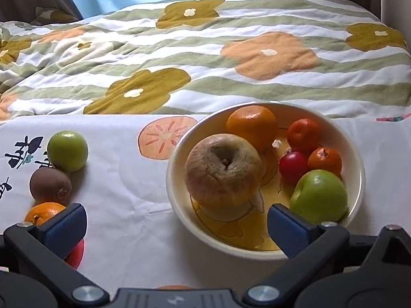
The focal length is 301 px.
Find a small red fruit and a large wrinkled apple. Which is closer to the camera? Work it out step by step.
Small red fruit: at (293, 167), depth ≈ 28.5 cm
Large wrinkled apple: at (223, 167), depth ≈ 25.8 cm
Compare the depths: 25.8 < 28.5
Closer: large wrinkled apple
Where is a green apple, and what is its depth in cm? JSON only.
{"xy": [320, 197], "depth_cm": 22.7}
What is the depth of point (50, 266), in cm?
6.8
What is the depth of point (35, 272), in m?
0.066
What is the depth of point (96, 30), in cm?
123.1
